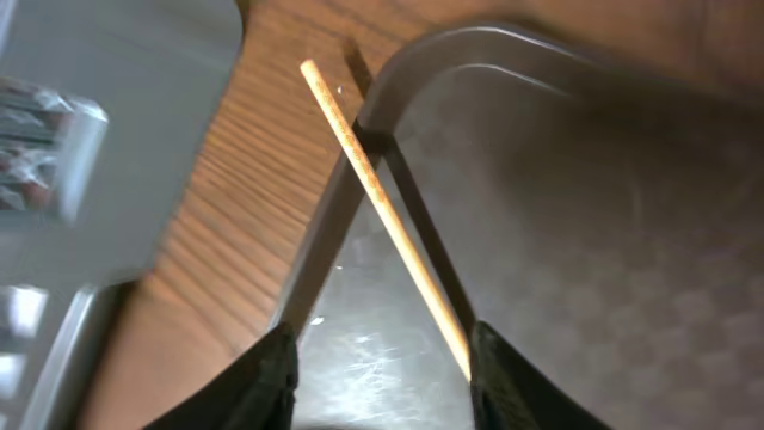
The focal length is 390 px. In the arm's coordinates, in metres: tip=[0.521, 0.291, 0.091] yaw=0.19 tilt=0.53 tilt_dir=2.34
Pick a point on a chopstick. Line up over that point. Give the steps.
Chopstick: at (436, 300)
Going straight down, the gripper lands at: (434, 292)
Offset right in the image ~ 0.000 m
Offset up in the image ~ -0.003 m
Image right, in the arm's axes = (cos(yaw), sin(yaw)) = (cos(0.19), sin(0.19)) = (0.982, 0.189)
Image up, in the arm's axes = (-sin(yaw), cos(yaw)) = (-0.189, 0.982)
Move = offset right * image right + offset up * image up = 0.000 * (0.982, 0.189) + (-0.003) * (-0.189, 0.982) = (0.001, -0.003) m
New position = tip + move = (0.521, 0.291) + (0.001, -0.003) = (0.522, 0.288) m
Length of the move = sqrt(0.001**2 + (-0.003)**2) = 0.003 m
Already lined up (within 0.02 m)? 0.003 < 0.02, so yes
